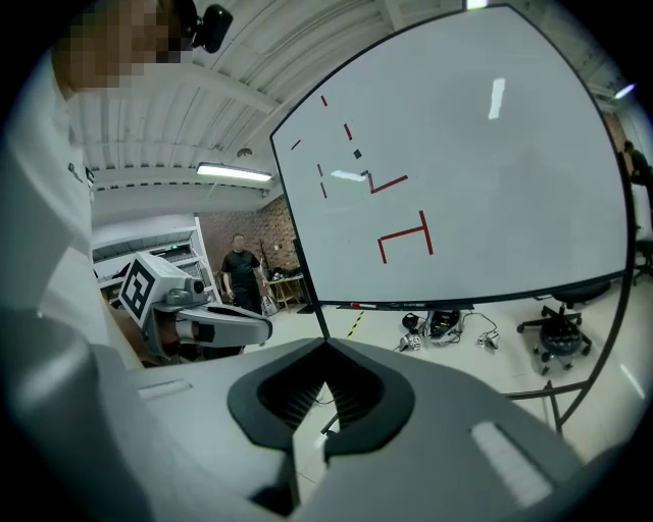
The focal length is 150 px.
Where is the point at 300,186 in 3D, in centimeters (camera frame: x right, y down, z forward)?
(-12.0, -32.1, 60.9)

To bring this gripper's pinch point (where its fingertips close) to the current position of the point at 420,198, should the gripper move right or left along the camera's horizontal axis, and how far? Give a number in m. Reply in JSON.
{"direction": "right", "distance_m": 0.252}

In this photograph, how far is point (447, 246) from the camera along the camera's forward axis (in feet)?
1.135

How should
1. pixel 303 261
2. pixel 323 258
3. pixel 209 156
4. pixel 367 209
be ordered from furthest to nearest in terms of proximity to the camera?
pixel 209 156 → pixel 303 261 → pixel 323 258 → pixel 367 209

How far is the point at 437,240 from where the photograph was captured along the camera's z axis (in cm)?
35.9

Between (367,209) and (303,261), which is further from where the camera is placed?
(303,261)

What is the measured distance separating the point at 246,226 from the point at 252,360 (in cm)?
457.5

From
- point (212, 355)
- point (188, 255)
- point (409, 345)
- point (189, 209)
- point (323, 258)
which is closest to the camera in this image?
point (212, 355)

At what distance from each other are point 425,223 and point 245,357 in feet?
1.488

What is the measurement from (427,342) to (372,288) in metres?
1.293

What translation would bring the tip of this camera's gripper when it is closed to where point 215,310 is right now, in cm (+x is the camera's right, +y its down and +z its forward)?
(-14.1, 1.1, 6.3)

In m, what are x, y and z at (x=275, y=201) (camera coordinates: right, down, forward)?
(-1.251, -1.429, 3.405)

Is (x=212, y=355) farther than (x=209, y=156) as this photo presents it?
No

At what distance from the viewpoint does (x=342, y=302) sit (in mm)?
627

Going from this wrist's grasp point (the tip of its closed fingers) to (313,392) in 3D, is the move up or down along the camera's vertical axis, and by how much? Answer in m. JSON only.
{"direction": "down", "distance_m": 0.035}

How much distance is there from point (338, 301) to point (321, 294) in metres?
0.091

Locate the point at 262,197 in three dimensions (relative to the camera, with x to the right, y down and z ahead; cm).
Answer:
(-171.3, -167.0, 364.4)

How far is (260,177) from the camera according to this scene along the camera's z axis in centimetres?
218.8

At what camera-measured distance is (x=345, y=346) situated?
0.302 ft

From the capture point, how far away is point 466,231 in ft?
1.005

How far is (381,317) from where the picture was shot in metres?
2.069

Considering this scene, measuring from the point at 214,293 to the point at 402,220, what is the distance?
2327 mm

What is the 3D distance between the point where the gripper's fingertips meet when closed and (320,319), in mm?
701

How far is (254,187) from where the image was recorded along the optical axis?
316.2cm

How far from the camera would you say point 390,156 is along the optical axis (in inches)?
14.59

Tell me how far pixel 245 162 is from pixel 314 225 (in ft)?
8.630
